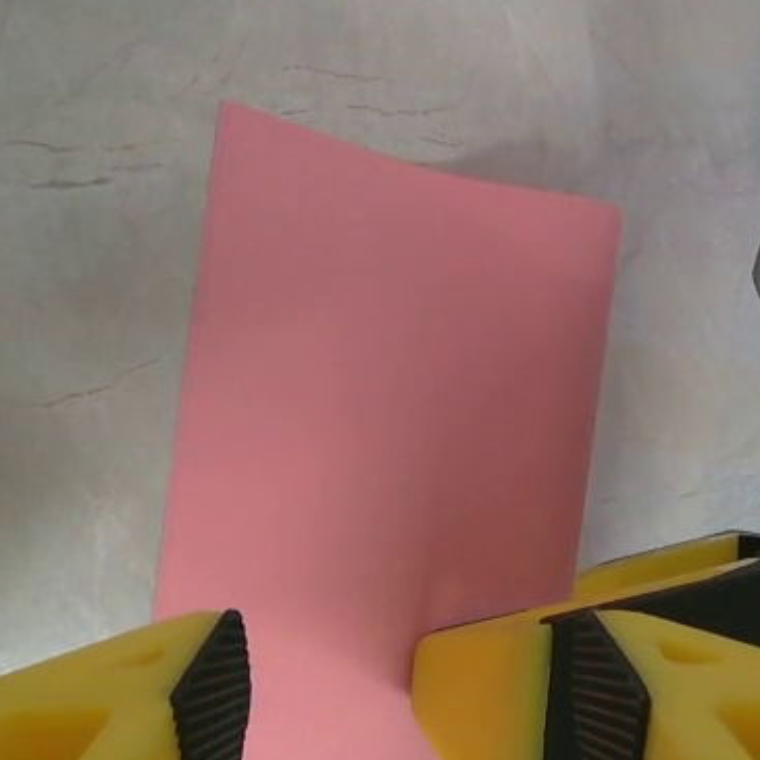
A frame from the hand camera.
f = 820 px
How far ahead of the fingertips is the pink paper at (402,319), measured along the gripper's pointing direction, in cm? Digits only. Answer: 6.9
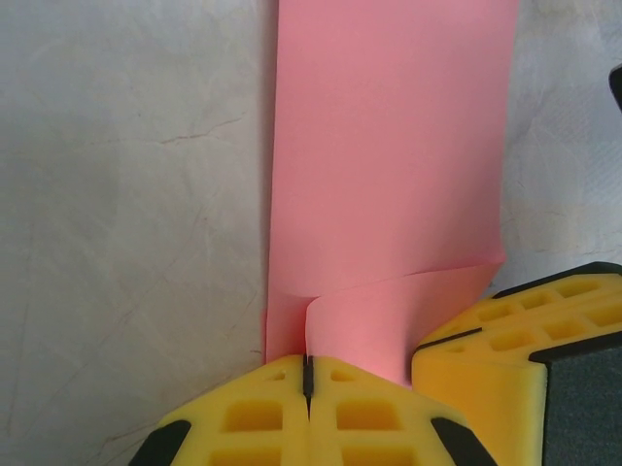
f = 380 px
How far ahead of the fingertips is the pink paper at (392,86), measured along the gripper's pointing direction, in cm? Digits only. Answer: 4.0
